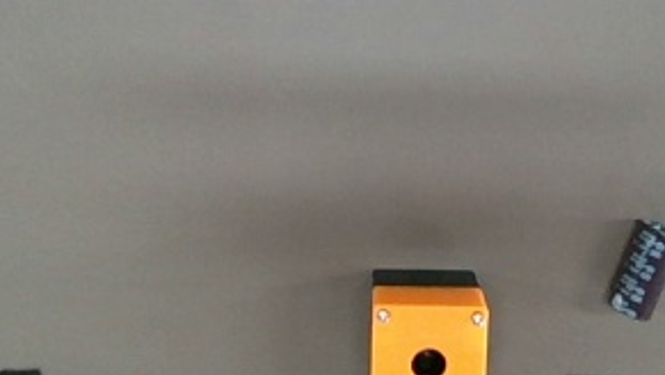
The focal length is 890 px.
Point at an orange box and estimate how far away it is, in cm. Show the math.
Pixel: (428, 314)
Endpoints: (370, 345), (487, 348)
Span in pixels = sqrt((487 - 370)^2 + (348 - 345)^2) = 117 px
Physical span: about 7.3 cm
Distance from the camera = focal length * physical span / span in pixels = 890 * 7.3 / 117 = 55.5 cm
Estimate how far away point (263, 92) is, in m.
0.587
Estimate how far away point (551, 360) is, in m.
0.619
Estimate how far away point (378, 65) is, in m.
0.585
